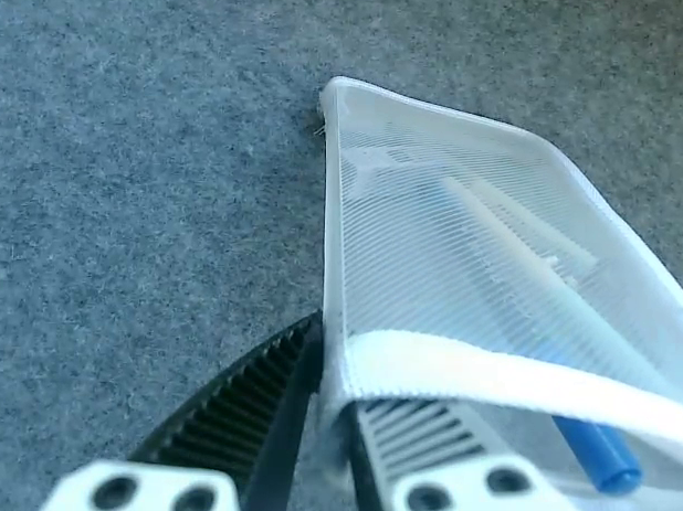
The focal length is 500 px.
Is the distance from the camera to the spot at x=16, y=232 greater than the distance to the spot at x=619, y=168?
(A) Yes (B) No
B
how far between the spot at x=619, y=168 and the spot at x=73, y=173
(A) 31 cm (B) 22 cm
A
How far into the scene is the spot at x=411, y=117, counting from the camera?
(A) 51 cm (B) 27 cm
B
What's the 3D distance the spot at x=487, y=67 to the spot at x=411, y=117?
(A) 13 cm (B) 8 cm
B
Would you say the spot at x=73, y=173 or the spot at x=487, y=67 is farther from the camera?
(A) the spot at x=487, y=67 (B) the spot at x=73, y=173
A
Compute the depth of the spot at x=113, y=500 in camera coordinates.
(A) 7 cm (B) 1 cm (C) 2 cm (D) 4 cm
A
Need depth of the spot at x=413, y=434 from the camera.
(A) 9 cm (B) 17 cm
A
